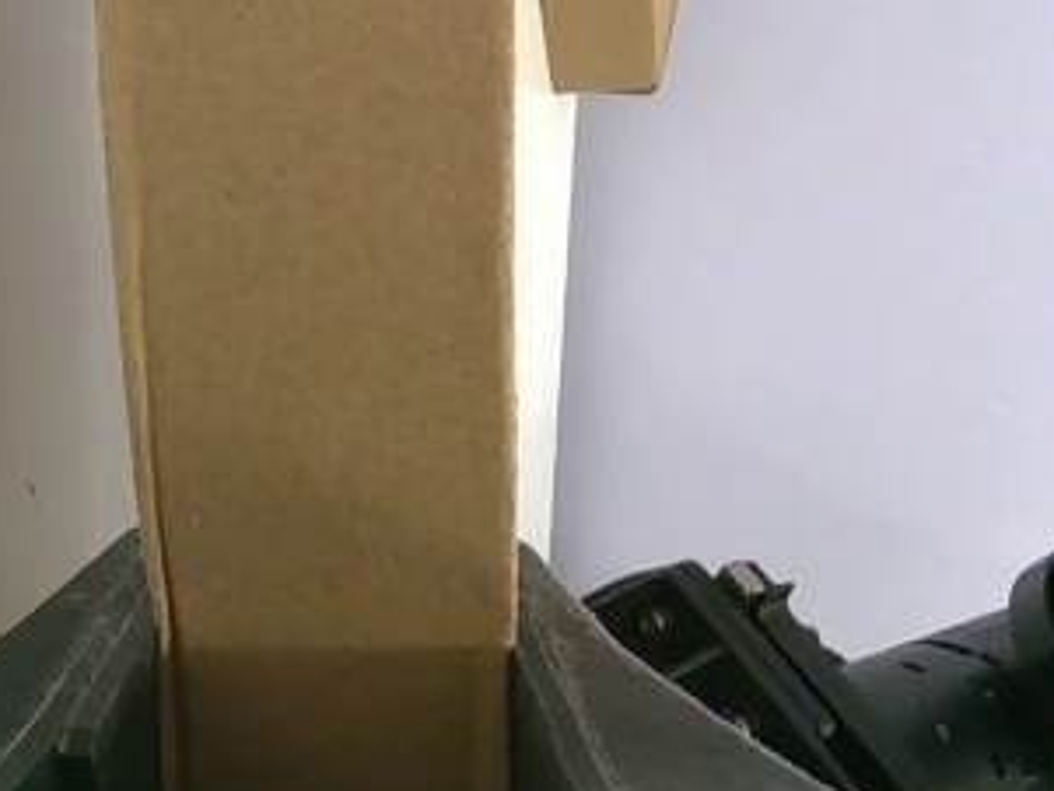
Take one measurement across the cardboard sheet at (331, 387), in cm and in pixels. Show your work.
Real size: about 2.9 cm
Endpoints: (134, 390), (509, 385)
Apparent size = sqrt((509 - 134)^2 + (390 - 385)^2) = 375 px
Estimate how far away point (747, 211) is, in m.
0.778
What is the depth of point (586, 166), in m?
0.798
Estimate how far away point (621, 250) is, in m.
0.801
